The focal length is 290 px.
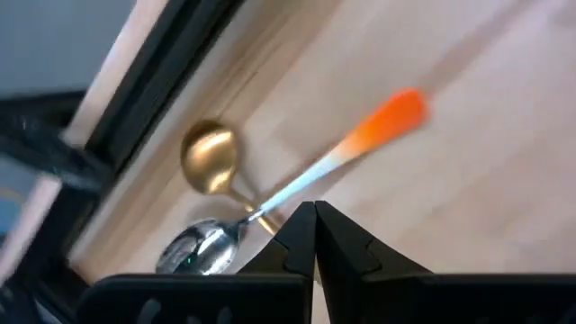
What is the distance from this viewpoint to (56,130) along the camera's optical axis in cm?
15.4

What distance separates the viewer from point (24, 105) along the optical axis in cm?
15.5

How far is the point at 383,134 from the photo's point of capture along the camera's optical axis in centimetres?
13.6

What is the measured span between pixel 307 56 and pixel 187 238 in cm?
11.1

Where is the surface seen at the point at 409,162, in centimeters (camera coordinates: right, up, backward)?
(5.7, 0.1, -13.8)

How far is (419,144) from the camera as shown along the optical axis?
134 millimetres

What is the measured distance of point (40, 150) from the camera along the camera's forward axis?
15.2 cm

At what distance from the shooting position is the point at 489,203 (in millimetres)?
136

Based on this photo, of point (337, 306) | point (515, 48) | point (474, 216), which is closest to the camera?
point (337, 306)

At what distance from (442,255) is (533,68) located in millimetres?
93

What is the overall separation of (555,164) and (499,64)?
0.05m

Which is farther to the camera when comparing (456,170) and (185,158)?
(185,158)

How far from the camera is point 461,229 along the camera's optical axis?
14.2cm

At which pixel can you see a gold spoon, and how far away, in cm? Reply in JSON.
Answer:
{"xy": [210, 158], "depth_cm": 15.6}

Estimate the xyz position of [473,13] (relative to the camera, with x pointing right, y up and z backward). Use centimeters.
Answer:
(7.3, 6.0, -11.4)

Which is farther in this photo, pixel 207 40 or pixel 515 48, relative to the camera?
pixel 207 40

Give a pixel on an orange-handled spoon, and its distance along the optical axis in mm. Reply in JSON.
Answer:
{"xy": [360, 144], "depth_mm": 139}

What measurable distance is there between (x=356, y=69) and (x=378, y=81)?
0.43 inches

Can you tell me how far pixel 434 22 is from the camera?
0.12 meters
